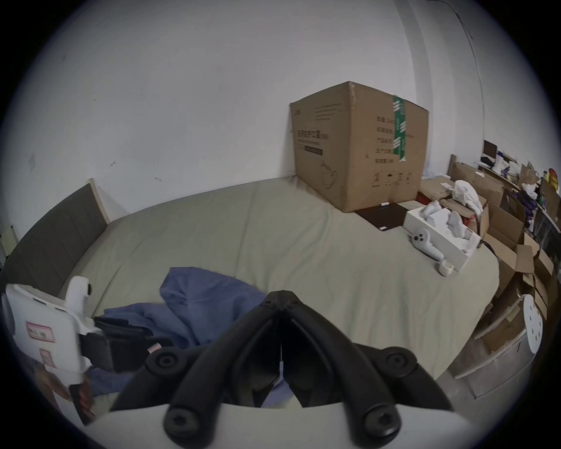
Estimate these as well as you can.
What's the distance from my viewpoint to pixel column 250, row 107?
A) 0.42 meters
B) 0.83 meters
B) 0.83 meters
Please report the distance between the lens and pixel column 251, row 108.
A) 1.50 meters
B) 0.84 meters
B) 0.84 meters
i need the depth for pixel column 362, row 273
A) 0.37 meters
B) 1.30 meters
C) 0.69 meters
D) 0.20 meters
A) 0.37 meters
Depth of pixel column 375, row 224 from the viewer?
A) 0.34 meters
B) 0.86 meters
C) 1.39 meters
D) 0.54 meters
D) 0.54 meters
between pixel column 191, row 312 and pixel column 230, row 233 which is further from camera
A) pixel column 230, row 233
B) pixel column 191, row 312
A) pixel column 230, row 233
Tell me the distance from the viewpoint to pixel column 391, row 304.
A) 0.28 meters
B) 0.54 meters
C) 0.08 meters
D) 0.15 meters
A) 0.28 meters
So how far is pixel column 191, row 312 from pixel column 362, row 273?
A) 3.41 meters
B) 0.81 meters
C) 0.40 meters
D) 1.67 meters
C) 0.40 meters
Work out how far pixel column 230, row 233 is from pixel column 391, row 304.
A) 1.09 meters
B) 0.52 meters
B) 0.52 meters
